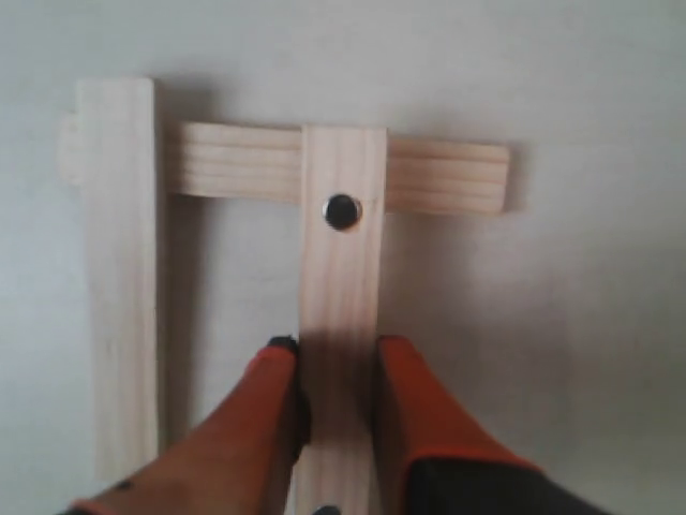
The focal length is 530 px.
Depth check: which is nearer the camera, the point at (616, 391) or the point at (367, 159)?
The point at (367, 159).
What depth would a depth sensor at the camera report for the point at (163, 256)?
133 mm.
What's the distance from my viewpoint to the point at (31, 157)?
138 mm.
